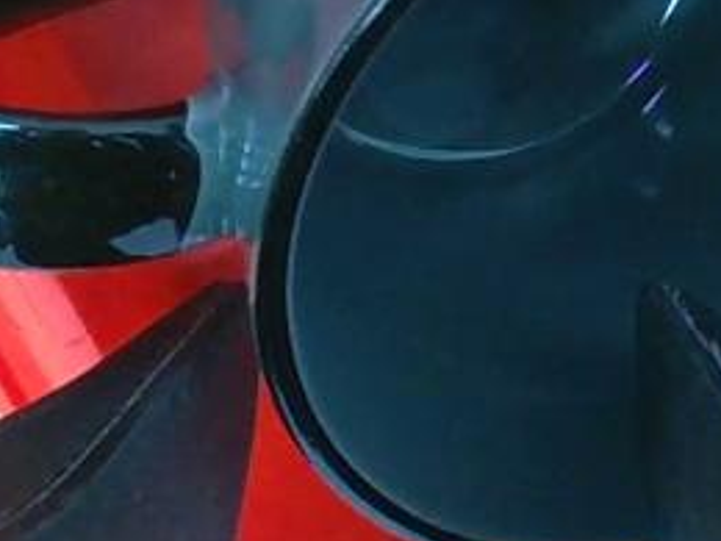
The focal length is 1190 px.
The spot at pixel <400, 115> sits 0.177 meters from the camera.
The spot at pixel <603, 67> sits 0.180 meters from the camera.
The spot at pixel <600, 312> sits 0.158 meters from the camera.
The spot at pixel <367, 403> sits 0.126 meters from the camera.
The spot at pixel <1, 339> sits 0.166 meters from the camera.
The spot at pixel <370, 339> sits 0.137 meters from the camera.
